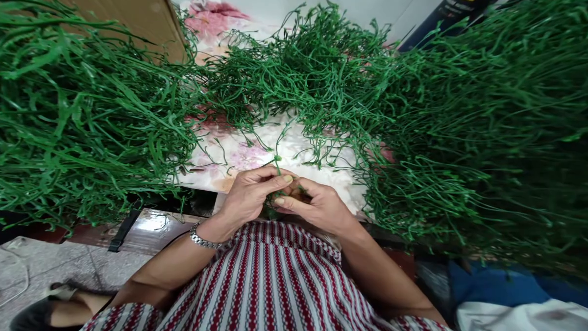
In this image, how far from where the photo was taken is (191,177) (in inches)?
9.36

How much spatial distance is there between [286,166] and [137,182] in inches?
8.65

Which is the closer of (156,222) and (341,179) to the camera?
(341,179)

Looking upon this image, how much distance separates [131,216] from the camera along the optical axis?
1.335 ft

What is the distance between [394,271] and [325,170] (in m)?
0.205

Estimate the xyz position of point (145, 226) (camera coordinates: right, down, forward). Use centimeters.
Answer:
(-45.9, 25.1, 41.1)

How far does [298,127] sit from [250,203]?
22.7cm

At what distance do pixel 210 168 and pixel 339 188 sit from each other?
0.231m

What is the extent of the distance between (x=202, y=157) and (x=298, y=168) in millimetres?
176

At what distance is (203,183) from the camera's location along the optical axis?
0.788ft

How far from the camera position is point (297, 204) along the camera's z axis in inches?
8.40

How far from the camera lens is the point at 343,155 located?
0.322m

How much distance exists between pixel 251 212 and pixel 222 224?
0.129 ft

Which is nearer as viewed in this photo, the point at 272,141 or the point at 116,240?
the point at 272,141

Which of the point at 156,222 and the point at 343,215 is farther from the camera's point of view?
the point at 156,222

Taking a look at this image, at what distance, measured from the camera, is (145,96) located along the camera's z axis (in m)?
0.180

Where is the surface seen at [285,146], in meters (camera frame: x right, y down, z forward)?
(-0.018, -0.050, 0.299)

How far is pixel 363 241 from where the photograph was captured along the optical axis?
21.8cm

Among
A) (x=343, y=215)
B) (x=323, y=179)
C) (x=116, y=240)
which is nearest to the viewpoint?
(x=343, y=215)

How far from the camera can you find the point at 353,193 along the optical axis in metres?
0.294

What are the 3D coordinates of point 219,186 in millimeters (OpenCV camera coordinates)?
(-126, 46, 245)

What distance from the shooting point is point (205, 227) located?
0.591 ft

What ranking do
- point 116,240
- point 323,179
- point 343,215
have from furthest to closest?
1. point 116,240
2. point 323,179
3. point 343,215
